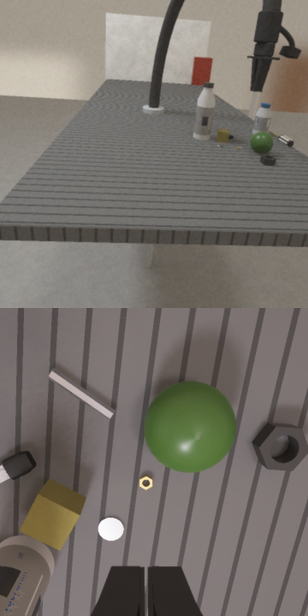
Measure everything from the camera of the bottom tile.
Query: At what distance from the camera does the coin @ [110, 528] appear in metres?
Result: 0.277 meters
Query: how far away is the spot at pixel [287, 611] from the camera in this shot
Measure in metres.
Result: 0.313 meters
Query: Any idea how far the ball @ [190, 427] is from the spot at pixel [168, 429] in metres?
Result: 0.013 meters
Query: Tell me the distance from the camera to the cube @ [53, 514]. Measure in metres.
Result: 0.237 meters
Query: Okay, the nut @ [145, 485] versus the ball @ [190, 427]: which one's closer to the camera?
Result: the ball
